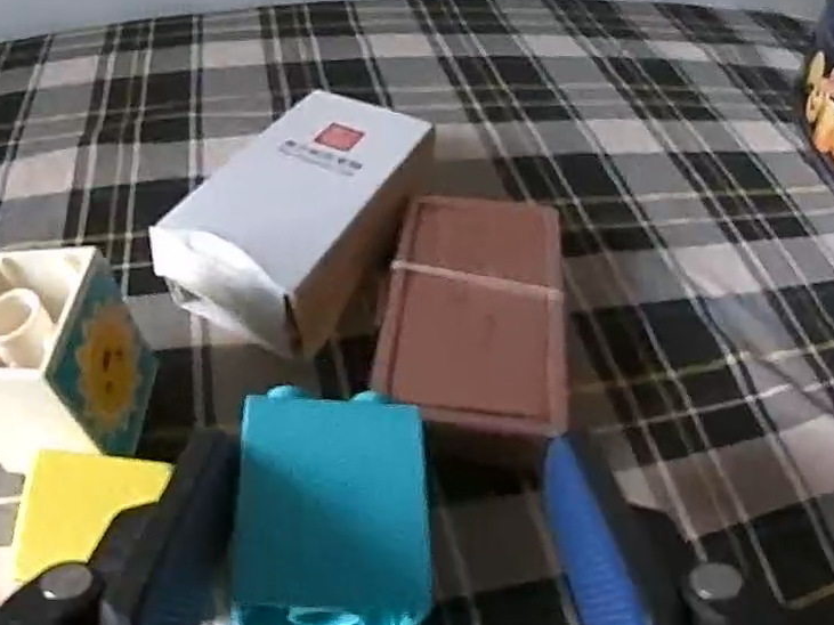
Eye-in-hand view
Prompt: If you tore the picture into two strips with a vertical tear separating the yellow block at (x=73, y=497) from the turquoise building block at (x=333, y=534), which strip would the yellow block at (x=73, y=497) be on, the right or left strip?
Response: left

Prompt: Does a push to the right in the image carry the yellow block at (x=73, y=497) toward or away from the turquoise building block at (x=333, y=534)?
Response: toward

